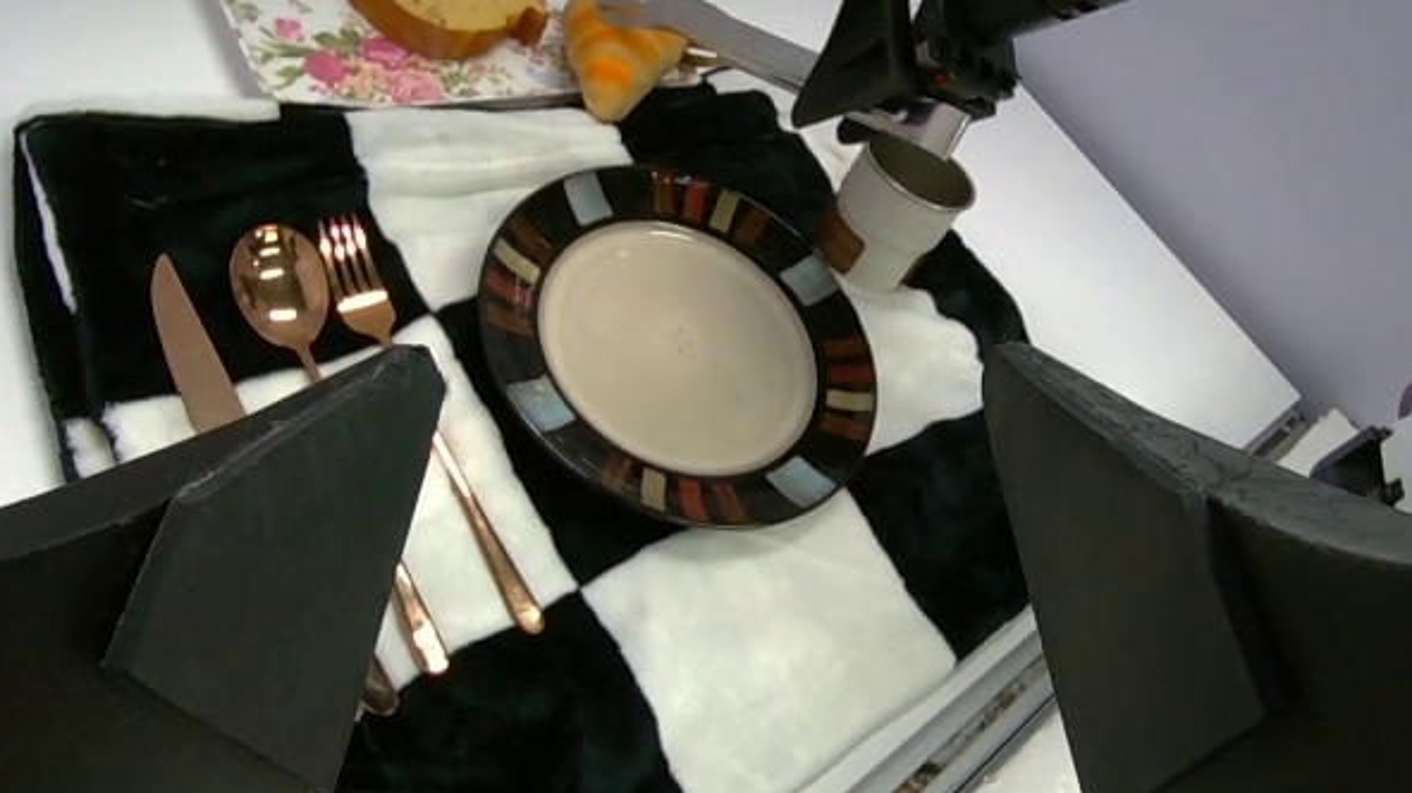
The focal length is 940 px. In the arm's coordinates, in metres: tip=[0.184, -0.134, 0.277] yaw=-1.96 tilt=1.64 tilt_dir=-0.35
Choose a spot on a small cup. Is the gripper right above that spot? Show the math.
Small cup: pixel (904, 194)
Spot straight below the gripper: (407, 775)
Offset right in the image ≈ 0.193 m
Offset up in the image ≈ 0.308 m
Image right, in the arm's axes = (cos(yaw), sin(yaw)) = (cos(-1.96), sin(-1.96)) = (-0.379, -0.925)
Image up, in the arm's axes = (-sin(yaw), cos(yaw)) = (0.925, -0.379)
Move = offset right * image right + offset up * image up = 0.193 * (-0.379, -0.925) + 0.308 * (0.925, -0.379) = (0.212, -0.295) m
Target = tip + move = (0.184, -0.134) + (0.212, -0.295) = (0.396, -0.429) m
Distance to move = sqrt(0.212^2 + (-0.295)^2) = 0.363 m
Lined up (within 0.02 m)? 0.363 >= 0.02, so no
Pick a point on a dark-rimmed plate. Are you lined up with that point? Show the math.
Dark-rimmed plate: pixel (670, 201)
Spot straight below the gripper: (407, 775)
Offset right in the image ≈ 0.074 m
Offset up in the image ≈ 0.308 m
Image right, in the arm's axes = (cos(yaw), sin(yaw)) = (cos(-1.96), sin(-1.96)) = (-0.379, -0.925)
Image up, in the arm's axes = (-sin(yaw), cos(yaw)) = (0.925, -0.379)
Move = offset right * image right + offset up * image up = 0.074 * (-0.379, -0.925) + 0.308 * (0.925, -0.379) = (0.257, -0.185) m
Target = tip + move = (0.184, -0.134) + (0.257, -0.185) = (0.441, -0.319) m
Distance to move = sqrt(0.257^2 + (-0.185)^2) = 0.317 m
Lined up (within 0.02 m)? 0.317 >= 0.02, so no
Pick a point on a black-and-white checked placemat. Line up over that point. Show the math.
Black-and-white checked placemat: pixel (706, 667)
Spot straight below the gripper: (407, 775)
Offset right in the image ≈ 0.112 m
Offset up in the image ≈ 0.054 m
Image right, in the arm's axes = (cos(yaw), sin(yaw)) = (cos(-1.96), sin(-1.96)) = (-0.379, -0.925)
Image up, in the arm's axes = (-sin(yaw), cos(yaw)) = (0.925, -0.379)
Move = offset right * image right + offset up * image up = 0.112 * (-0.379, -0.925) + 0.054 * (0.925, -0.379) = (0.008, -0.124) m
Target = tip + move = (0.184, -0.134) + (0.008, -0.124) = (0.192, -0.258) m
Distance to move = sqrt(0.008^2 + (-0.124)^2) = 0.124 m
Already lined up (within 0.02 m)? 0.124 >= 0.02, so no
